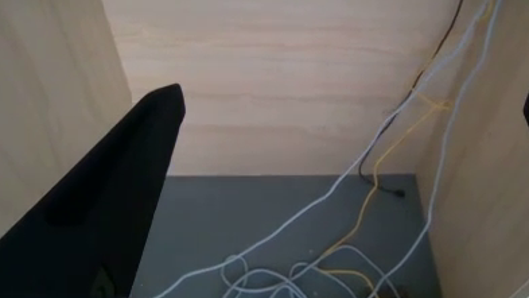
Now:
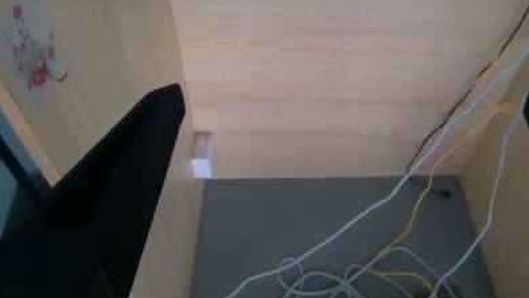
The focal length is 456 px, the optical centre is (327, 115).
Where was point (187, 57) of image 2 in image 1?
[123, 52]
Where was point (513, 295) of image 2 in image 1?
[455, 295]
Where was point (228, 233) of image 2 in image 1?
[174, 229]
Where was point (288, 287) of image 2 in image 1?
[231, 284]
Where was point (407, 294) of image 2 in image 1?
[350, 292]
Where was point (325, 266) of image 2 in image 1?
[270, 263]
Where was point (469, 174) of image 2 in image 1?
[422, 173]
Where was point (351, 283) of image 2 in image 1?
[295, 281]
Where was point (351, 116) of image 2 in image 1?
[296, 113]
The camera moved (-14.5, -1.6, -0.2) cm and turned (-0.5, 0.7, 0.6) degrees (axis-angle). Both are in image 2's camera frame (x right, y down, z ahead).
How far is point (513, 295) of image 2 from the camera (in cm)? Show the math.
Same point in image 1: (455, 295)
Lens distortion: small
With the camera's turn undone = (455, 295) rotated by (0.5, -0.7, -0.6) degrees = (450, 289)
Disparity in x = 450 - 513 = -63 px
Pixels from centre = 450 - 327 = 123 px
Depth = (focal length * move right - pixels from centre * move ahead) / disparity = (456 * (-14.5) - 123 * (-0.2)) / (-63) = (-6612 - (-24.6)) / (-63) = -6587.4 / (-63) = 104.6 cm
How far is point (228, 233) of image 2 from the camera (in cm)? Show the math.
Same point in image 1: (174, 229)
Lens distortion: small
With the camera's turn undone = (174, 229) rotated by (0.5, -0.7, -0.6) degrees = (169, 227)
Disparity in x = 169 - 228 = -59 px
Pixels from centre = 169 - 327 = -158 px
Depth = (focal length * move right - pixels from centre * move ahead) / disparity = (456 * (-14.5) - (-158) * (-0.2)) / (-59) = (-6612 - 31.6) / (-59) = -6643.6 / (-59) = 112.6 cm
